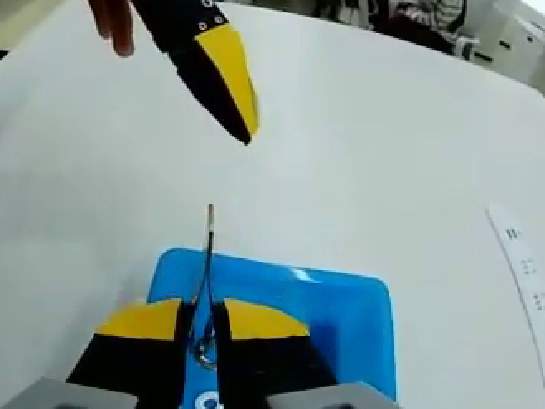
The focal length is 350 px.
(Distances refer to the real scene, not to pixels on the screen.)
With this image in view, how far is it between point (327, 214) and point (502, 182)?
27.9 centimetres

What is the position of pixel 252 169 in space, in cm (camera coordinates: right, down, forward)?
(-1.7, -2.9, 29.4)

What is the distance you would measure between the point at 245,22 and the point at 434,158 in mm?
361

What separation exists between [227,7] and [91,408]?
630 millimetres

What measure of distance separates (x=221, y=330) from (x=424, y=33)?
2081 millimetres

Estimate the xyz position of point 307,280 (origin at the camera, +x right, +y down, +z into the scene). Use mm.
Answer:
(19, 40, 180)

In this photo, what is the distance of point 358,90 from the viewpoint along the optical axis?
439mm

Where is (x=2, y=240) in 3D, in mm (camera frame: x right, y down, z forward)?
(-180, 33, 186)

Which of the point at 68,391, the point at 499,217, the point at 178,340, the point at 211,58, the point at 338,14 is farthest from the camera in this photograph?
the point at 338,14

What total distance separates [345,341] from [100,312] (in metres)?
0.146

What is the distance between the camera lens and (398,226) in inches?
11.56

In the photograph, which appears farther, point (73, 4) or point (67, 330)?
point (73, 4)

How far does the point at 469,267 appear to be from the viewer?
281 mm

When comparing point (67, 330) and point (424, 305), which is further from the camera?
point (424, 305)

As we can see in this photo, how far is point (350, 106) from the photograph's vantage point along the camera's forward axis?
1.319 feet

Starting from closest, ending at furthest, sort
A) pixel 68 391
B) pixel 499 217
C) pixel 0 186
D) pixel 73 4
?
1. pixel 68 391
2. pixel 0 186
3. pixel 499 217
4. pixel 73 4

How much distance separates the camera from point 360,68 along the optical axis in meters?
0.488

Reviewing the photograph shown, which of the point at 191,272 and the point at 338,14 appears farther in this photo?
the point at 338,14

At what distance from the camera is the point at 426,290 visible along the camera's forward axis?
0.256 metres

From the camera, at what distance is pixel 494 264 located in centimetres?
29.0

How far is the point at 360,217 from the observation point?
0.289 metres

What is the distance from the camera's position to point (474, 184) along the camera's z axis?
365 millimetres

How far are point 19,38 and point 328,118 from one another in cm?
224.9
